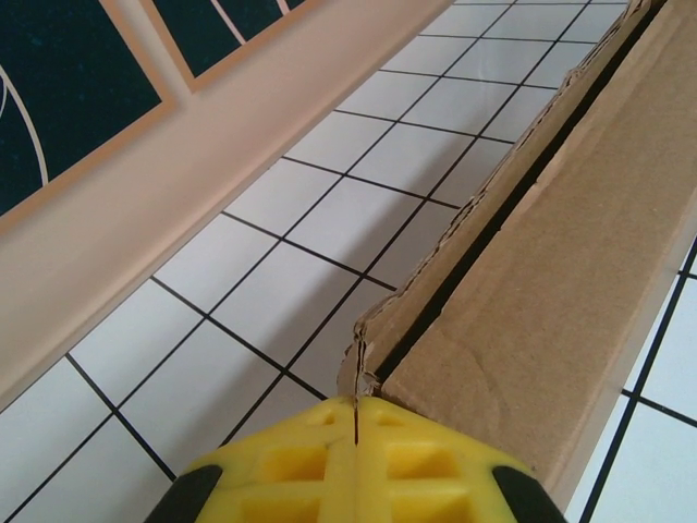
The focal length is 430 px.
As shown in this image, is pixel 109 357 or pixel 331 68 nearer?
pixel 109 357

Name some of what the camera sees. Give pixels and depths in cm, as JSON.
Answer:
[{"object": "paper box", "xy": [566, 274], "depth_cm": 12.7}]

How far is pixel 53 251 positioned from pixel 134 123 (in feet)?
0.46

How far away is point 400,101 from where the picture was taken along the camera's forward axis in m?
0.52

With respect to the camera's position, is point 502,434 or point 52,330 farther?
point 52,330

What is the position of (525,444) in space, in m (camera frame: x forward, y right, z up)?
(0.099, 0.042, -0.042)

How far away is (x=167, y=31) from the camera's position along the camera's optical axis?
1.327 ft

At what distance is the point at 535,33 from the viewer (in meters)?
0.54

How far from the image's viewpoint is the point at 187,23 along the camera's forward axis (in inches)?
16.41

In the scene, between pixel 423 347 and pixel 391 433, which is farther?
pixel 423 347

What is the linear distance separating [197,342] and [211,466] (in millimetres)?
314

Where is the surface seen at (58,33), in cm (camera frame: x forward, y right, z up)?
(34.4, -23.2, 18.6)

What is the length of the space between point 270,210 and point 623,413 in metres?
0.34

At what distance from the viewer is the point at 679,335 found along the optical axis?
0.852ft

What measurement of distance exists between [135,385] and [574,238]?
0.34 metres

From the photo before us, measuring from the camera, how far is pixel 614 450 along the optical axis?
9.05 inches

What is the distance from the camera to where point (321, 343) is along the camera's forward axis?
325mm

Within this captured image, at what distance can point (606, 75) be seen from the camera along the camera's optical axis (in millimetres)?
187
